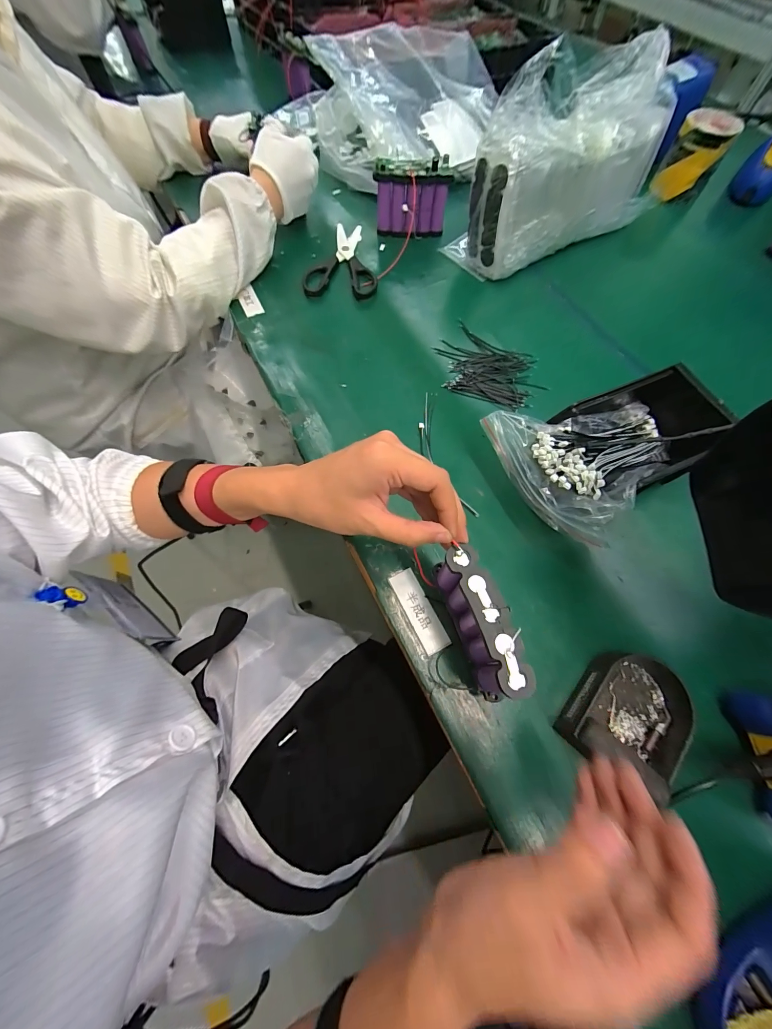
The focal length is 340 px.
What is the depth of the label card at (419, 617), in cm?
32.7
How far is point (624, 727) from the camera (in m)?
0.267
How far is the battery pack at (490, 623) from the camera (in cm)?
26.8
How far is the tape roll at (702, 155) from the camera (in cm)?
58.7
